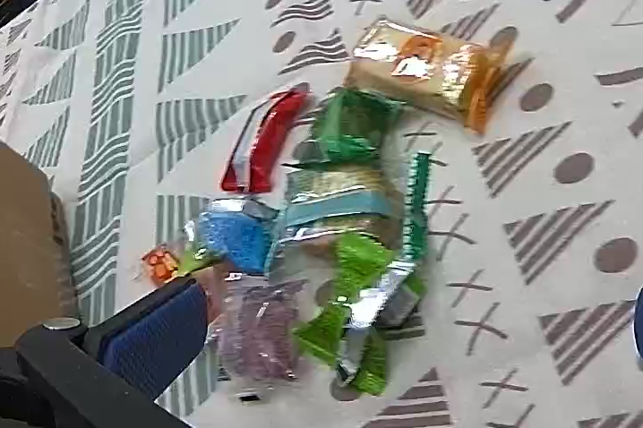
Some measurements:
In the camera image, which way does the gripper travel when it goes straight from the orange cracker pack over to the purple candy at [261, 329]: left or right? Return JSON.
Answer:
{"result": "left"}
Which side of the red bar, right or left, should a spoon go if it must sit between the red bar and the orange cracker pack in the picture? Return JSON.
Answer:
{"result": "right"}
